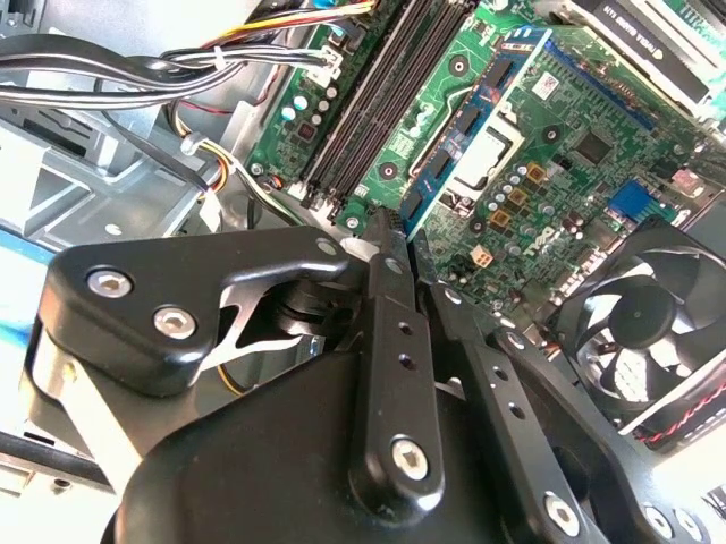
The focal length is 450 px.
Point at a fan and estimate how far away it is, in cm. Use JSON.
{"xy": [647, 329], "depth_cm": 22.8}
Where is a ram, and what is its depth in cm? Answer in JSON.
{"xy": [414, 217], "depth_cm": 15.7}
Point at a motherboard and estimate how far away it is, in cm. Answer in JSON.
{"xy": [545, 170], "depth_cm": 28.8}
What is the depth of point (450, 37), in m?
0.251
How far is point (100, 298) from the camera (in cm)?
6.9
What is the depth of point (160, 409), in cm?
6.9
